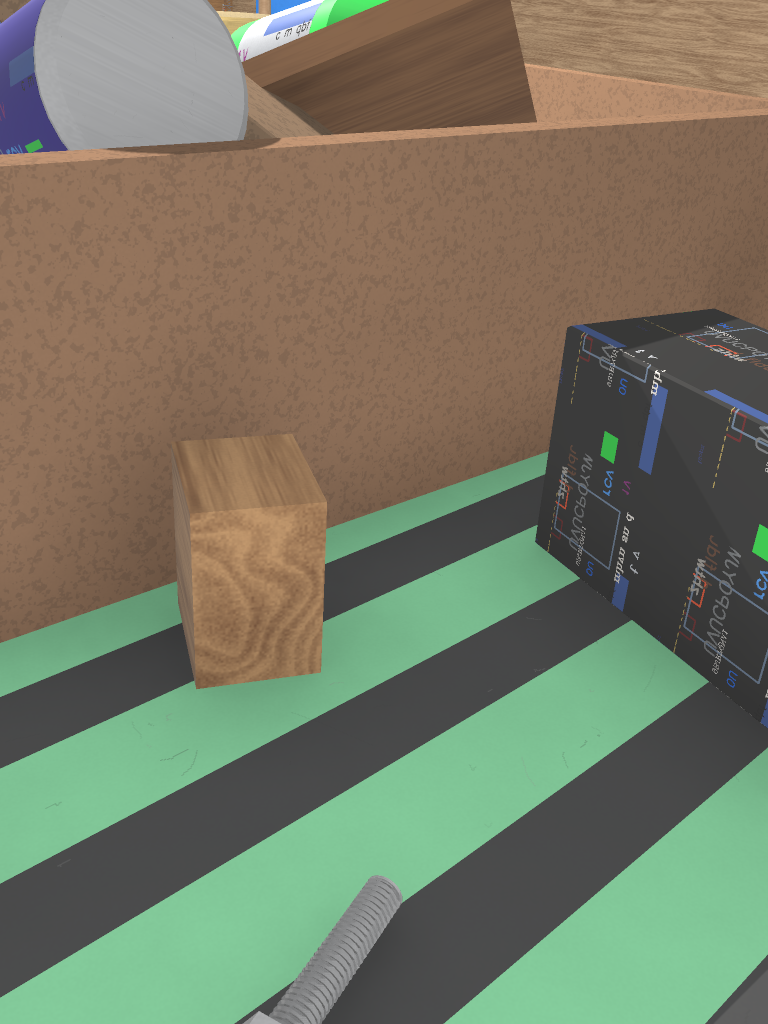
extra depth of the block near 249,558 over the bolt near 337,956: 2.5 in.
the point at 492,446 depth estimate: 14.6 in.
Distance (the bolt near 337,956, the block near 249,558): 3.8 in.
the point at 538,85 camera range: 21.3 in.
